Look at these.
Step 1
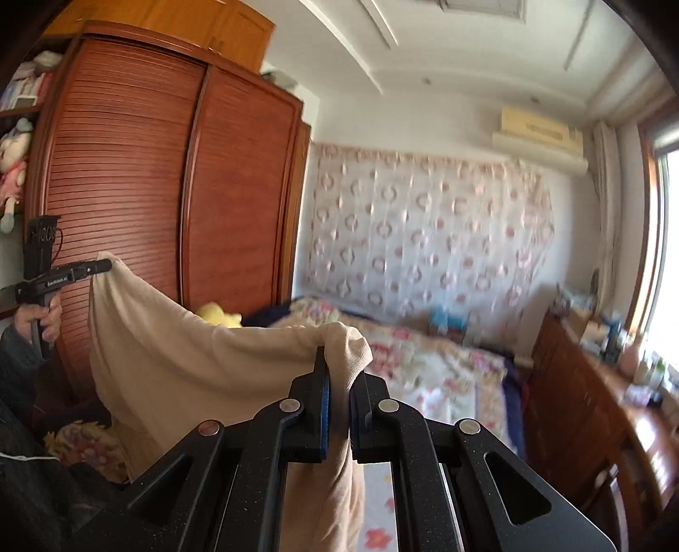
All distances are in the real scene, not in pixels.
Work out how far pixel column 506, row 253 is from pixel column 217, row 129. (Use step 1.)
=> 2.16 m
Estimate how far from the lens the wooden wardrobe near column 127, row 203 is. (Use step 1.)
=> 0.74 m
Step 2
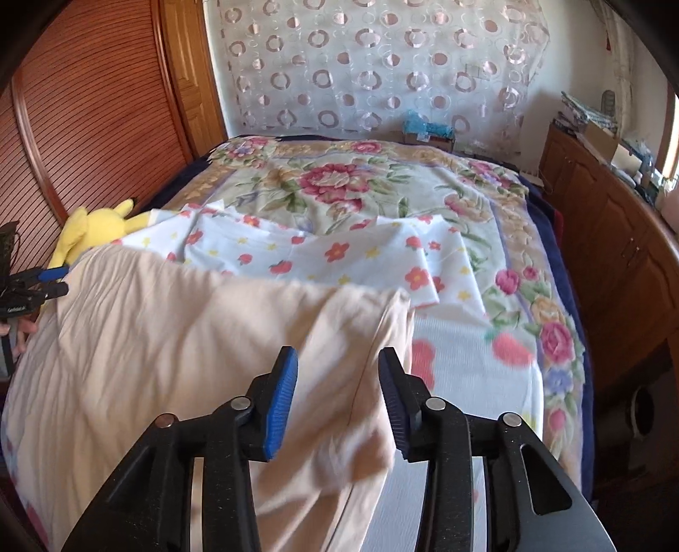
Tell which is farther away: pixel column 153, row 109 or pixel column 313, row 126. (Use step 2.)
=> pixel column 313, row 126
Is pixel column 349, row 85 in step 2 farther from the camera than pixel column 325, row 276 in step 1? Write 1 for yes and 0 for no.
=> 0
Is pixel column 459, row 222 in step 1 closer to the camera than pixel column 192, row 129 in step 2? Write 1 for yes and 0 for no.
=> 0
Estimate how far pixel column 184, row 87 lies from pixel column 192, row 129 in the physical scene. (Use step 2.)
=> 0.22 m
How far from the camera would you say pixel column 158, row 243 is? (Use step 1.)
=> 0.92 m
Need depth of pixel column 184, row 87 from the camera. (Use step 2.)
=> 0.76 m
